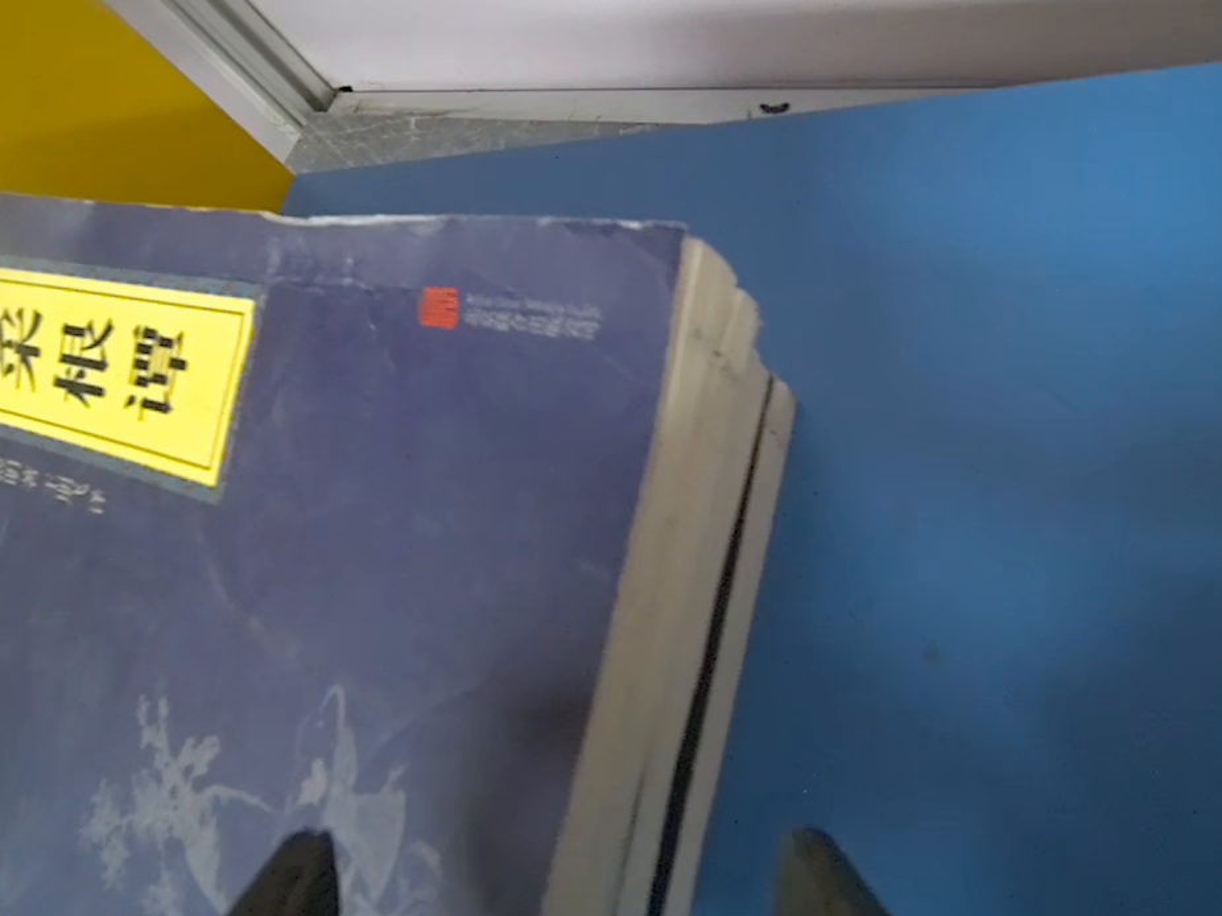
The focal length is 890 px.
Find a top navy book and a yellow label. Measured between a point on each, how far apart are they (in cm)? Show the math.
Top navy book: at (269, 453), depth ≈ 14.4 cm
Yellow label: at (103, 364), depth ≈ 17.1 cm
Difference in the image plane ≈ 4.3 cm
Depth difference = 17.1 - 14.4 = 2.7 cm
Total distance = sqrt(difference in the image plane^2 + depth difference^2) = sqrt(4.3^2 + 2.7^2) = 5.1 cm
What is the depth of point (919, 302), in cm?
15.9
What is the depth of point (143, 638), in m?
0.152
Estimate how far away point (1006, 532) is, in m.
0.135
